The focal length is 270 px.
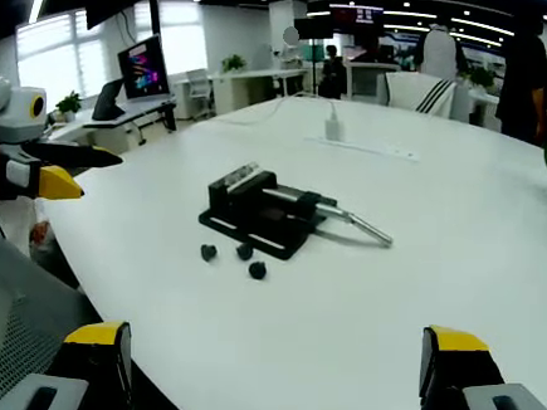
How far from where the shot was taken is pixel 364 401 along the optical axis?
0.147m

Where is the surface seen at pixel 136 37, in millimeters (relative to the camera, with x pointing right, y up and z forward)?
(-2307, 2823, 3399)

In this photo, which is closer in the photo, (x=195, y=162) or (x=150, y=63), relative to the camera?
(x=195, y=162)

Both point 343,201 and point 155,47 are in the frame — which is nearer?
point 343,201

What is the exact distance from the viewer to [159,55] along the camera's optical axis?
2.449ft

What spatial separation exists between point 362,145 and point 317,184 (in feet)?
0.775

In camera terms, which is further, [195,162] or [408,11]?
[408,11]

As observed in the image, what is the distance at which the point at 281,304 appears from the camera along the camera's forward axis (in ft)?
0.778

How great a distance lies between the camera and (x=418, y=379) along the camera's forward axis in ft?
0.502

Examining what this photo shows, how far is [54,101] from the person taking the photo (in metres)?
2.882

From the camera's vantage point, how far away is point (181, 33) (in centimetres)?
393.5

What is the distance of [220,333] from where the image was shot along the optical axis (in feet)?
0.694

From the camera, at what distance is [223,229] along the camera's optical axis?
1.107 ft

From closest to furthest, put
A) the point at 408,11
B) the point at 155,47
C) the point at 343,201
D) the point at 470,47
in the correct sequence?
1. the point at 343,201
2. the point at 155,47
3. the point at 470,47
4. the point at 408,11

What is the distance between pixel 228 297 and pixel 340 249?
136 mm

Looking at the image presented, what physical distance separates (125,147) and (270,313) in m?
3.157

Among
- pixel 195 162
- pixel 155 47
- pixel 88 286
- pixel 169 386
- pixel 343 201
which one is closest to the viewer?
pixel 169 386

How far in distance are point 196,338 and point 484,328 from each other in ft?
0.883

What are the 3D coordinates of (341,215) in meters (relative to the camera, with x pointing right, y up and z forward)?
(0.077, -0.012, 0.297)

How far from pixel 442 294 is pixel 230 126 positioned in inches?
29.59

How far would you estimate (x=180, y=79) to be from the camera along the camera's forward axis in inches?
168.45

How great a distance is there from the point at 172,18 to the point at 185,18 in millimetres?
262

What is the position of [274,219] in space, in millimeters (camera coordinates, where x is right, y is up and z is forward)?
(2, -17, 315)
